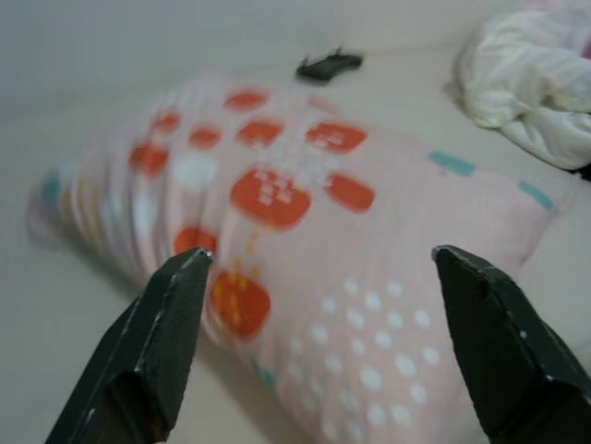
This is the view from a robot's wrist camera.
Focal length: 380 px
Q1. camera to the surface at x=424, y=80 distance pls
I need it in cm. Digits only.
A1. 92.5

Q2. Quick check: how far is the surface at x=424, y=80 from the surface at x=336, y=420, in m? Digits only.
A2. 0.855

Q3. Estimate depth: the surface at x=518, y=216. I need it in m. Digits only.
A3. 0.385

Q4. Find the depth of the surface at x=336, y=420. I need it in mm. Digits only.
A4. 286

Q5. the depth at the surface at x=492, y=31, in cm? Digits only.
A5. 84.6

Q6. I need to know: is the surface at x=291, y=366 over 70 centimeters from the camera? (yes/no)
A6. No.

